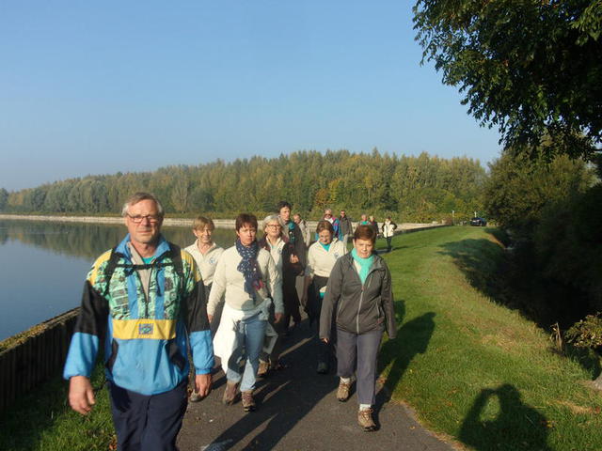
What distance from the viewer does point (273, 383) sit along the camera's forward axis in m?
5.82

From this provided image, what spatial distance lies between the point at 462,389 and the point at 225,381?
2870 millimetres

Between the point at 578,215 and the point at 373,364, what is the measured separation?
14059mm

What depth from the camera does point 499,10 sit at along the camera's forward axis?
7.36 metres

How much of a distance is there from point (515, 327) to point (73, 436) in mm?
7911

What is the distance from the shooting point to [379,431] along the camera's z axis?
4.52 meters

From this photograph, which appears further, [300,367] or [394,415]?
[300,367]

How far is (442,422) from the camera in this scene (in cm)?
465

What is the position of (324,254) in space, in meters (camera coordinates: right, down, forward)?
(0.33, 0.41, 6.52)

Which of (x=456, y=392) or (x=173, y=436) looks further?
(x=456, y=392)

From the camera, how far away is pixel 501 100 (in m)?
8.54

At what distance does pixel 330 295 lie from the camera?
5.05 meters

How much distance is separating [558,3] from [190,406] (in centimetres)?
765

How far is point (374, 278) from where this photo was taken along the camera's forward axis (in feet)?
15.8

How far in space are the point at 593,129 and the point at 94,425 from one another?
9200mm

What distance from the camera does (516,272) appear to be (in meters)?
24.6

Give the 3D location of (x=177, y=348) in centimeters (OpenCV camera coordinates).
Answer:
(-78, 77, 290)

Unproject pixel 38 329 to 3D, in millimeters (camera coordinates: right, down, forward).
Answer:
(-3444, 1361, 6051)

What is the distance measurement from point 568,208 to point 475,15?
1570 cm

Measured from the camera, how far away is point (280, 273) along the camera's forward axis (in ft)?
18.3

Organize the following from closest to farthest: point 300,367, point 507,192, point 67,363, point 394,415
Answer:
point 67,363
point 394,415
point 300,367
point 507,192

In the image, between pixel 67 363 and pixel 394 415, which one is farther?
pixel 394 415

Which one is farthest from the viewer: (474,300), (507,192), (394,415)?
(507,192)
